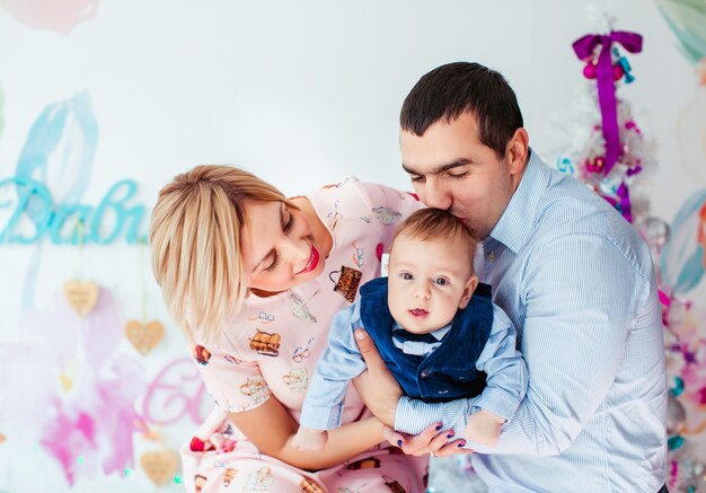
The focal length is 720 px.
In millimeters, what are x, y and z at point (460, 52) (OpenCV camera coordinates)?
(404, -728, 2709)

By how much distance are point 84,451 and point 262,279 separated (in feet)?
5.13

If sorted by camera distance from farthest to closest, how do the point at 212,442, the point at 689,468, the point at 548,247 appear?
the point at 689,468 > the point at 212,442 > the point at 548,247

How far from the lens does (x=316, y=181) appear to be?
9.22 ft

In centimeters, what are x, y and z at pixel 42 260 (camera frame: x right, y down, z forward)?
(-121, 5, 282)

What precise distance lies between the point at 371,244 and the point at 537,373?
70cm

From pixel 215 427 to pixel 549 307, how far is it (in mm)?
1148

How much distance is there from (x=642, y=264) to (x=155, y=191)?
1.92 metres

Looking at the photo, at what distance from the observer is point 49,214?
2.78 meters

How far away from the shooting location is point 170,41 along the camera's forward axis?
276 cm

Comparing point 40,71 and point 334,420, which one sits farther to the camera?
point 40,71

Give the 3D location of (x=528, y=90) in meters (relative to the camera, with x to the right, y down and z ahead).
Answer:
(0.66, -0.59, 2.71)

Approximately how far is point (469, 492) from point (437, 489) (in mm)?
233

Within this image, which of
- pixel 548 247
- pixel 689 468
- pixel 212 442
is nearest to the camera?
pixel 548 247

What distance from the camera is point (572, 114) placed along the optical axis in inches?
93.9

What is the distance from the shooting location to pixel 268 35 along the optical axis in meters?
2.75

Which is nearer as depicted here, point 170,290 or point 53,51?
point 170,290

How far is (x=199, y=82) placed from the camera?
109 inches

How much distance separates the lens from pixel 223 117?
2.78 meters

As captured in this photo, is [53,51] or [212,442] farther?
[53,51]

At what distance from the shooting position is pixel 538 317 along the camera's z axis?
1.48 meters

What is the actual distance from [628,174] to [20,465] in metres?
2.54

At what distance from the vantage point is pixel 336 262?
6.50 ft
